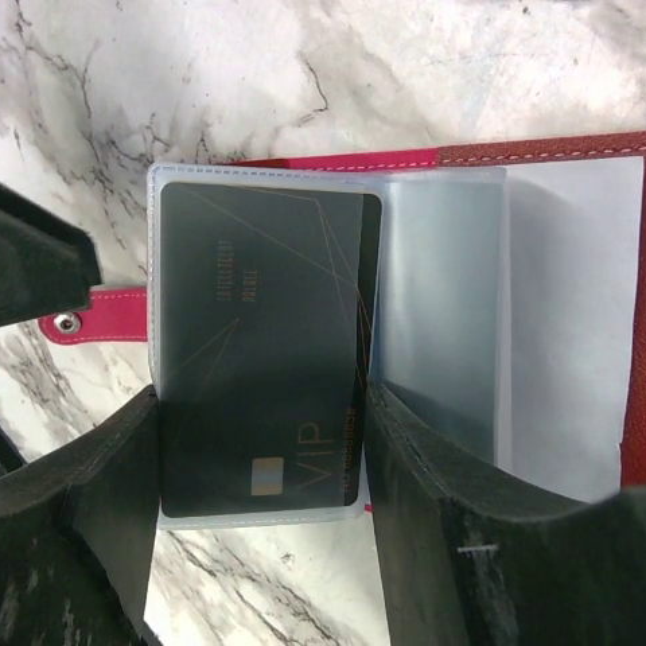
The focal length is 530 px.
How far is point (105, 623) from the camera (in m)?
0.087
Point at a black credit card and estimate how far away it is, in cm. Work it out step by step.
Position in the image: (268, 269)
Edge pixels: (251, 511), (271, 189)
Apparent size = sqrt((271 - 251)^2 + (511 - 189)^2) = 323 px
Real size: about 8.1 cm
Distance = focal length * real size / apparent size = 530 * 8.1 / 323 = 13.3 cm
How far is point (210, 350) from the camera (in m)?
0.128
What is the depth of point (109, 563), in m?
0.088
